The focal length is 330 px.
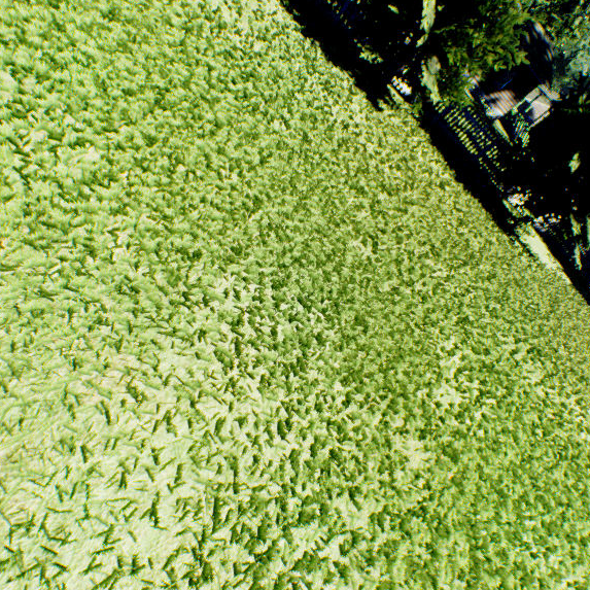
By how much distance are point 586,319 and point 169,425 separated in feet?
54.6

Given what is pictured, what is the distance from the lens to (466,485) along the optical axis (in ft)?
12.4

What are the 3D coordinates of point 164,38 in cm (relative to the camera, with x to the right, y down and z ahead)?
(-177, -348, 456)

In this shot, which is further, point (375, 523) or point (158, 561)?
point (375, 523)

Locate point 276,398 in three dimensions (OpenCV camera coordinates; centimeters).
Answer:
(-16, 92, 290)

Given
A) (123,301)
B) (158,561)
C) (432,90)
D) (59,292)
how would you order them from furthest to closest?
(432,90)
(123,301)
(59,292)
(158,561)

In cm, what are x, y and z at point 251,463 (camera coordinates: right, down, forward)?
(-33, 131, 254)

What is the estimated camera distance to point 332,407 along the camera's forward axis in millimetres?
3207

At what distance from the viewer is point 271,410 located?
283 cm

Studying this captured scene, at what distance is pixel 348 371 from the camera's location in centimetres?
358

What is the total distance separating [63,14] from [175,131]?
1623 mm

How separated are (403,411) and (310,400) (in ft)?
4.45

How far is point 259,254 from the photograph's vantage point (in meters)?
3.63

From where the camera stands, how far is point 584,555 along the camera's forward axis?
4584 millimetres

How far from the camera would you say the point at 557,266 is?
14.9 meters

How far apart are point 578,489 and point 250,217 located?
6988mm

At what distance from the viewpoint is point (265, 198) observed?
4.24m

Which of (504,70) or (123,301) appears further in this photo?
(504,70)

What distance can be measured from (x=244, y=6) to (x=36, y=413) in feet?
28.2

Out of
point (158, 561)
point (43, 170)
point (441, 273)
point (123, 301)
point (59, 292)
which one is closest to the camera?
point (158, 561)

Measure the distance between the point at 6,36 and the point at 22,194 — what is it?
189cm

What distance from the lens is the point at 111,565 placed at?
5.97 ft

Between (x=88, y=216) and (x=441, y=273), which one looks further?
(x=441, y=273)
